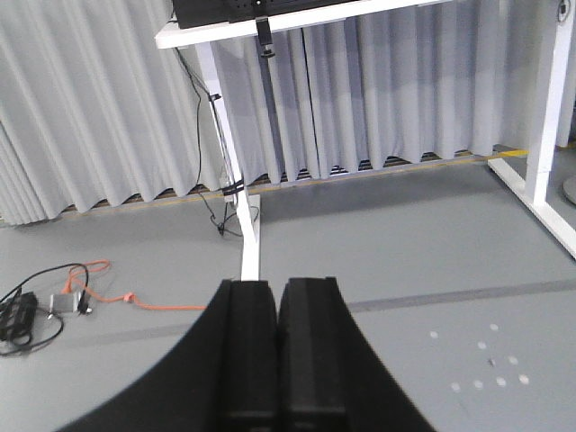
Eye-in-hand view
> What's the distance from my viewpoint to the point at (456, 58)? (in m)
1.786 m
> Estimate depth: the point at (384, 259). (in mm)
1516 mm
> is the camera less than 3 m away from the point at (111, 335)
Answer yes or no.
Yes
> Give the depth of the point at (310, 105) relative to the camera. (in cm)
185.5 cm
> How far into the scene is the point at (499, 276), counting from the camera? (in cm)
137.0 cm
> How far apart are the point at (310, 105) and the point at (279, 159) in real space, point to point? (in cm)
28.8 cm
